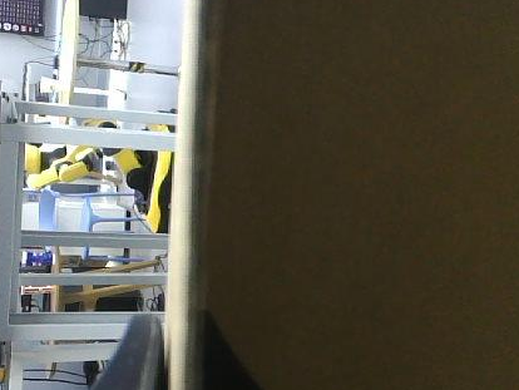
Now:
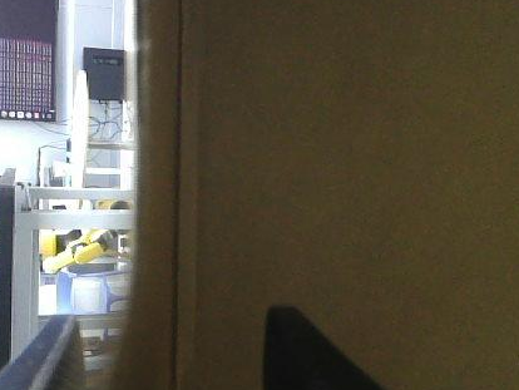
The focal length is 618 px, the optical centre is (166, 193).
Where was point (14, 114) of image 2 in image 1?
[0, 26]
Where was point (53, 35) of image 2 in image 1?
out of view
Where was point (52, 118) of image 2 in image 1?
[39, 32]
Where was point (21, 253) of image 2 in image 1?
[6, 165]
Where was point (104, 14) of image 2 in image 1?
out of view
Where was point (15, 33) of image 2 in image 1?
out of view
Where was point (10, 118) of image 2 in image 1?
out of view
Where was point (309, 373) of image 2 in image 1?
on the gripper
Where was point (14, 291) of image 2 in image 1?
out of view
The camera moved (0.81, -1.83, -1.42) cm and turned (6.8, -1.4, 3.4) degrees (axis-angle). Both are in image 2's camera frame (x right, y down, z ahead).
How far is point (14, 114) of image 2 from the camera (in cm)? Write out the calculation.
Match in image 1: (0, 26)
Lens distortion: small
Corrected for the turn = (0, 26) rotated by (-6.8, 1.4, -3.4) degrees = (13, 113)
Disparity in x = 13 - 14 = -1 px, too small to triangulate
Estimated depth ≈ 627.2 cm
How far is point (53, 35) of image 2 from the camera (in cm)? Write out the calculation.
Match in image 1: out of view, so can't triangulate
Estimated depth ≈ 615.1 cm
